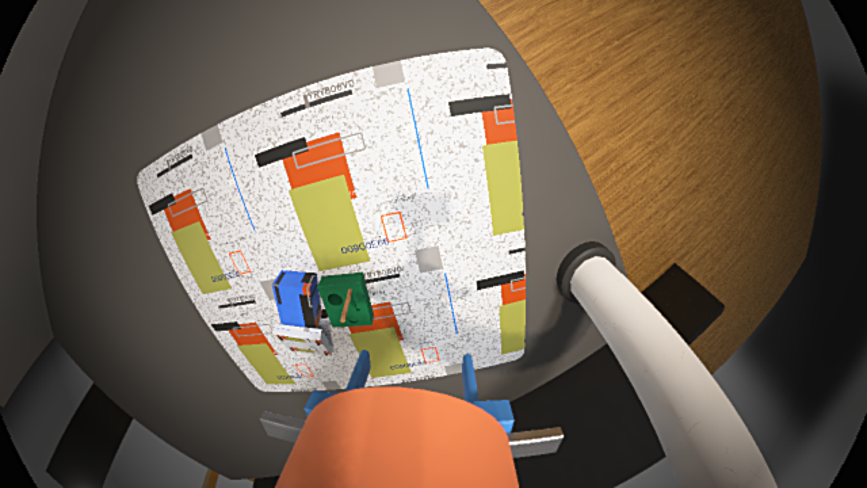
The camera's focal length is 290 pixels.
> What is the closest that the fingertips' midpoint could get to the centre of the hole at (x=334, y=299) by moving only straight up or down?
12.3 centimeters
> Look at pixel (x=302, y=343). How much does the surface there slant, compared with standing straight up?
64 degrees
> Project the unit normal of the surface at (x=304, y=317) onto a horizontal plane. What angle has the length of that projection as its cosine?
90 degrees
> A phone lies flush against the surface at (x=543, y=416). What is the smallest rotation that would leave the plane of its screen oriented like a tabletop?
90 degrees
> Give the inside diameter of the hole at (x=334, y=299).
1.8 centimeters
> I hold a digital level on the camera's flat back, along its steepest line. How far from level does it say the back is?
27 degrees
